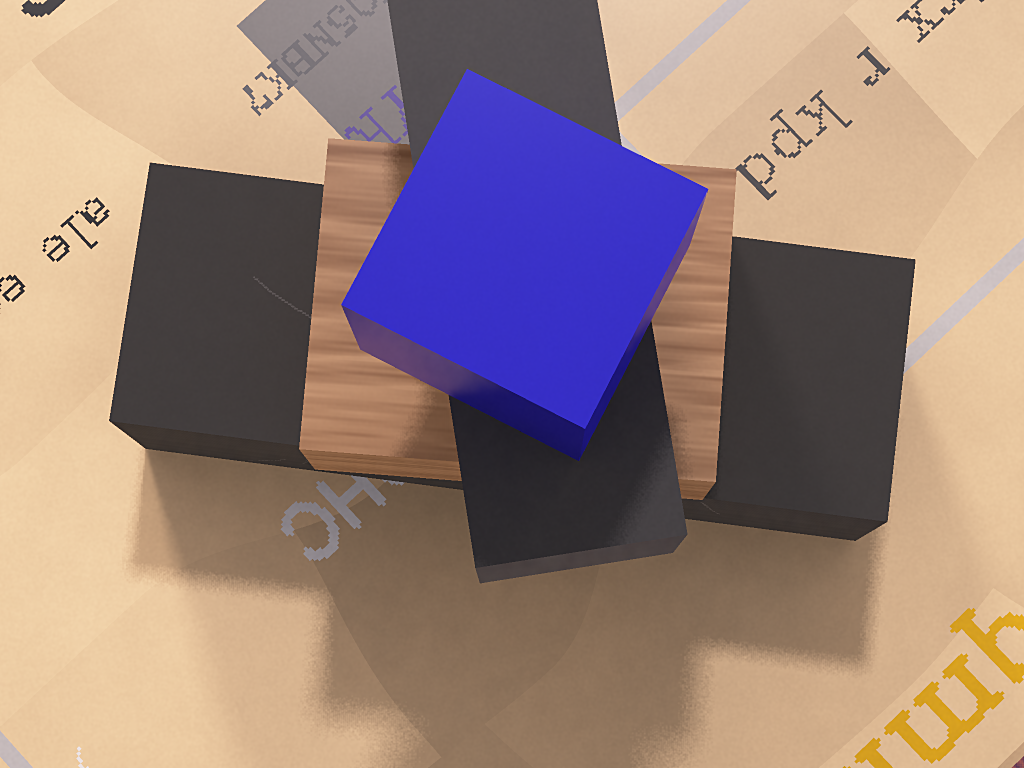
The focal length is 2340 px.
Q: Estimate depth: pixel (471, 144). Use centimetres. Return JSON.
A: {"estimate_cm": 28.9}
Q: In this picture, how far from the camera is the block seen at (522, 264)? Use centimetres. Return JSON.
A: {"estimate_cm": 28.7}
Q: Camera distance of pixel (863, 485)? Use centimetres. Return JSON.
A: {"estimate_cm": 37.5}
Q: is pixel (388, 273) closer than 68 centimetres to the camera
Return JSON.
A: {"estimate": true}
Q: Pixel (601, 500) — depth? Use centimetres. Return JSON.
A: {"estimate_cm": 31.6}
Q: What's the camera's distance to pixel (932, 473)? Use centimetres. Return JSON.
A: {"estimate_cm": 41.3}
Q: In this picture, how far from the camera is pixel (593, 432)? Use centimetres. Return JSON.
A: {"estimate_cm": 31.7}
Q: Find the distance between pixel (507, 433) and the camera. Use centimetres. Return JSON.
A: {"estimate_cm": 31.8}
